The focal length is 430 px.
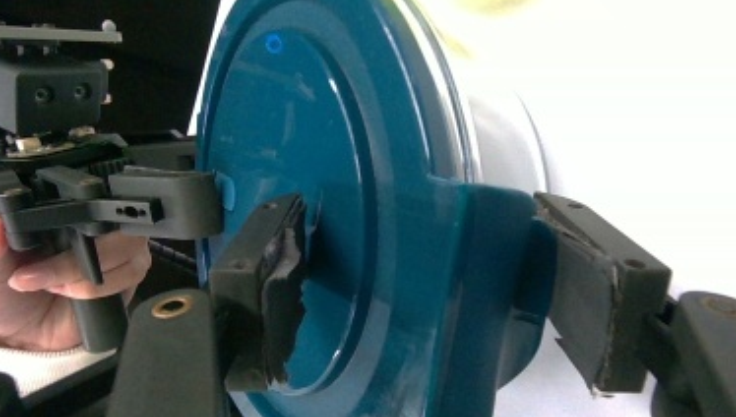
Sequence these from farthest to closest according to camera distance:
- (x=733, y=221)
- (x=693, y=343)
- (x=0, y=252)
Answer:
(x=0, y=252) → (x=733, y=221) → (x=693, y=343)

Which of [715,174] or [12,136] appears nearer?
[715,174]

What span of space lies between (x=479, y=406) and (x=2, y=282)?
0.742 ft

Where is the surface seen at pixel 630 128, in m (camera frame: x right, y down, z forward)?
(0.077, -0.023, 0.122)

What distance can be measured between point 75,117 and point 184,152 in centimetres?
5.2

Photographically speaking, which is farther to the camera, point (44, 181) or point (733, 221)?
point (44, 181)

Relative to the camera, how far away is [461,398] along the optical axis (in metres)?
0.073

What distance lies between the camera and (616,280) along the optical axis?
6.6 centimetres

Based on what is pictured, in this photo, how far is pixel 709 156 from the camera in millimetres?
106

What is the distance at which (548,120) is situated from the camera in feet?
0.465

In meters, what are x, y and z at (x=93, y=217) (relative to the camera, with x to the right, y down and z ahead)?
(-0.101, 0.003, 0.160)

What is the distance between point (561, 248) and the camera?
8.0cm

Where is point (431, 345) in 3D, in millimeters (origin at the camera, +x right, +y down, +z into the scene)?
(11, 23, 71)

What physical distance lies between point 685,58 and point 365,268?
106mm

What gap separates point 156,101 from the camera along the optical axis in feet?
3.616

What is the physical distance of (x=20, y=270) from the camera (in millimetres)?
199

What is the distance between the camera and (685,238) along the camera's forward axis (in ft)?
0.355

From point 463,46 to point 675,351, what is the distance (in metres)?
0.148

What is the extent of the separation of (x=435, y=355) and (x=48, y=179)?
0.579 ft

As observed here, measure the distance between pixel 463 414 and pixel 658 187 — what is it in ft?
0.282

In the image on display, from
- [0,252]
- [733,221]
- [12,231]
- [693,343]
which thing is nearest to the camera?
[693,343]

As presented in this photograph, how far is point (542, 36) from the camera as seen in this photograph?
0.488 ft
